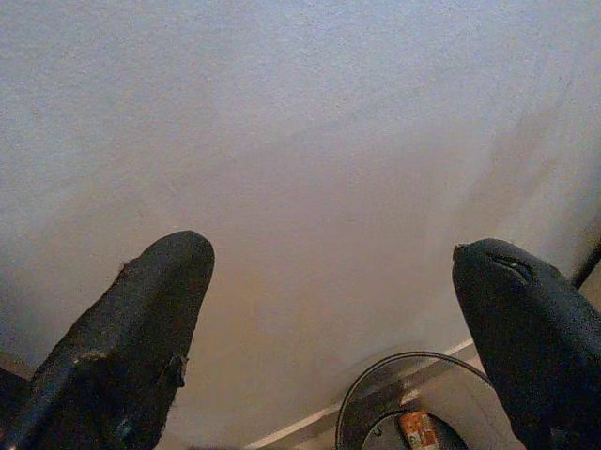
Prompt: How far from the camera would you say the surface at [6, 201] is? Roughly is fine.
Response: Roughly 8 in from the viewpoint.

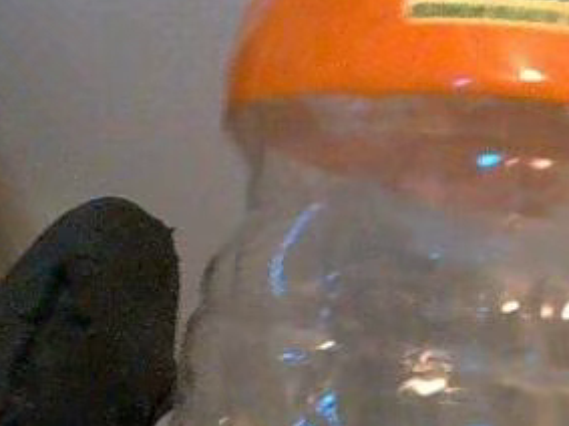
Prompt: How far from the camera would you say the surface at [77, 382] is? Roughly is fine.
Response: Roughly 3 in from the viewpoint.

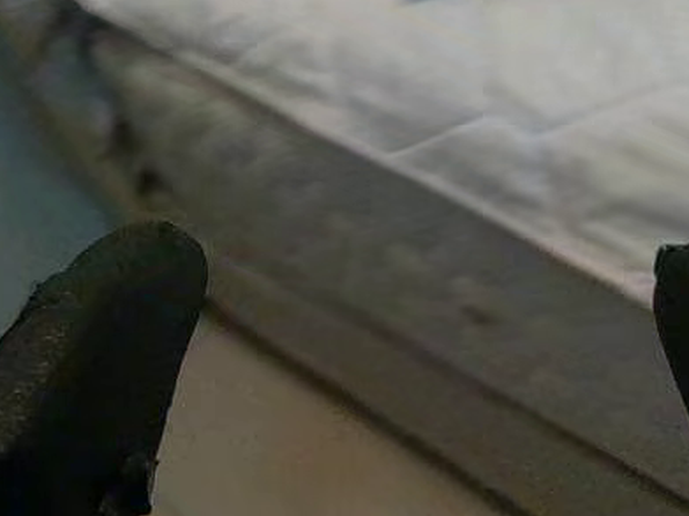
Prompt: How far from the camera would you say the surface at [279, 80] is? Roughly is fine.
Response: Roughly 23 in from the viewpoint.

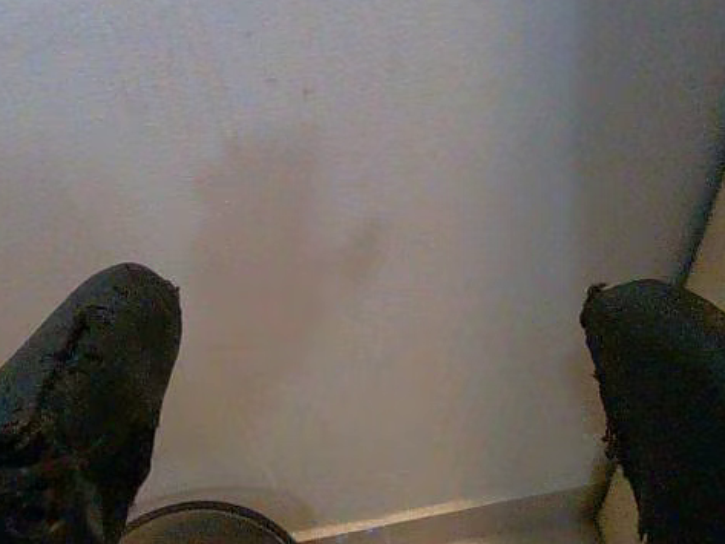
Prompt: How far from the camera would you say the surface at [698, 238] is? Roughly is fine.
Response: Roughly 17 in from the viewpoint.

